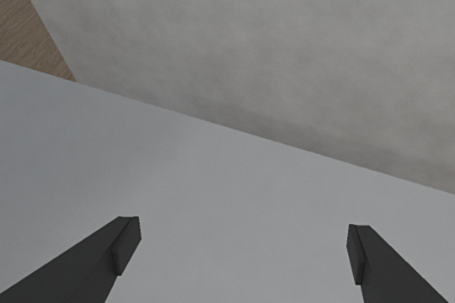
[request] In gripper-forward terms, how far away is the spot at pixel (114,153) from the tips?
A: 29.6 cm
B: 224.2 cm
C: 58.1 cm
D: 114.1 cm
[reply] A
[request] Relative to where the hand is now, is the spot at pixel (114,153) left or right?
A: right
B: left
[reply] B
